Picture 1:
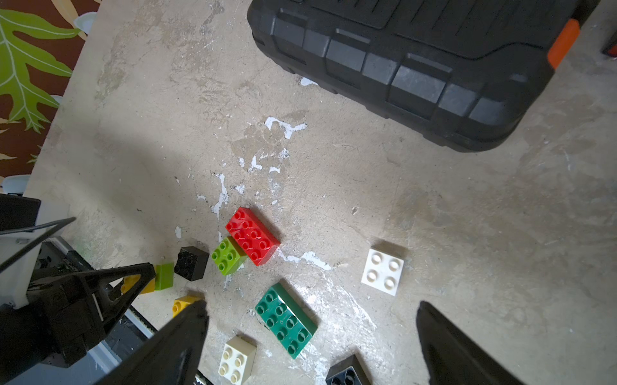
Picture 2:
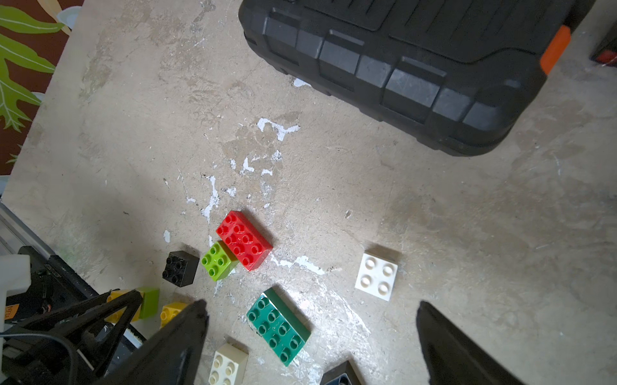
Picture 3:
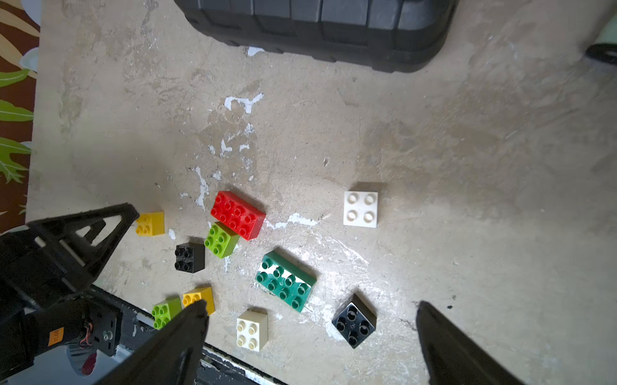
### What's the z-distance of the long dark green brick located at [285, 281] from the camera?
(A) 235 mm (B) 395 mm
(A)

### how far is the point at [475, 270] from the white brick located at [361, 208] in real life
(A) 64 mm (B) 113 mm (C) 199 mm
(B)

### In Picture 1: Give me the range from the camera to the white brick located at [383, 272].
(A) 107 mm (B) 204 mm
(B)

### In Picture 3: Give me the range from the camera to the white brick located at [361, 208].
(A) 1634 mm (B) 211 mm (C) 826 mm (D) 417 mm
(B)

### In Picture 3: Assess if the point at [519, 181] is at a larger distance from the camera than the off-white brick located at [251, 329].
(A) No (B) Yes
(A)

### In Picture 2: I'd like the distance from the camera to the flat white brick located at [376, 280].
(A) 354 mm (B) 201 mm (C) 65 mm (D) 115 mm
(B)

